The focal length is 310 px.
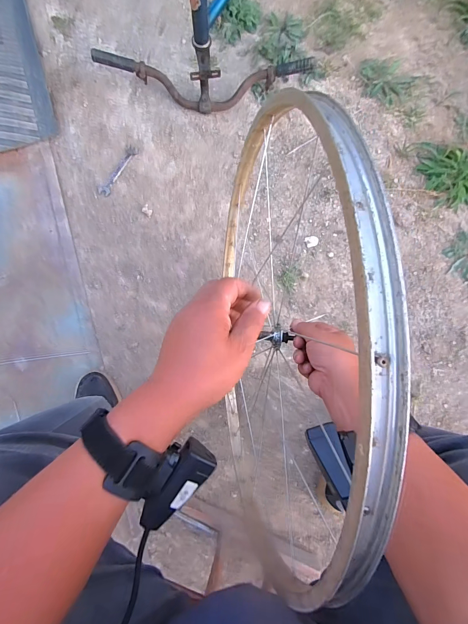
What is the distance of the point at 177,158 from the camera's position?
79.7 centimetres

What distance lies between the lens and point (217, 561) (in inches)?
23.63

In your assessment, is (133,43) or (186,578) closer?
(186,578)

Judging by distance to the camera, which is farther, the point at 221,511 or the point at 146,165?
the point at 146,165

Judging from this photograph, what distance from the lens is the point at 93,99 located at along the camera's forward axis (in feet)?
2.585

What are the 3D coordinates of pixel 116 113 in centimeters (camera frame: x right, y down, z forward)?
(-30.0, -50.8, 79.3)

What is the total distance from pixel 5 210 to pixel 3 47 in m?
0.416

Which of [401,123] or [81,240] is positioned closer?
[81,240]

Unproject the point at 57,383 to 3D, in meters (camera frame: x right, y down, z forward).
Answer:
(-0.396, 0.161, 0.693)

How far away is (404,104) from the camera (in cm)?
88.5

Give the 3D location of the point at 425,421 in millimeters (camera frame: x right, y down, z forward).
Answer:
(443, 253, 717)

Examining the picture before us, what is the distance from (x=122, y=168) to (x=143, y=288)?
31.4cm

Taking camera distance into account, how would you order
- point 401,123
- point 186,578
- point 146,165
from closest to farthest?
1. point 186,578
2. point 146,165
3. point 401,123

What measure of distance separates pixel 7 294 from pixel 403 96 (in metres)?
1.167

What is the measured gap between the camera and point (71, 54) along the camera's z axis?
80.1 cm

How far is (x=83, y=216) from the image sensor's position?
757 millimetres

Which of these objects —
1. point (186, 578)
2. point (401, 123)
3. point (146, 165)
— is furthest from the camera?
point (401, 123)

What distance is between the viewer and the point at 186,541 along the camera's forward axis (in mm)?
663

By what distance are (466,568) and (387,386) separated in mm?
169

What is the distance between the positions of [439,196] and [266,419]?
74.7cm

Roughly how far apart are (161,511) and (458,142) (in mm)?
1146

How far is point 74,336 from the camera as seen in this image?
0.716m

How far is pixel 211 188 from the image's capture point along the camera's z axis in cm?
80.2
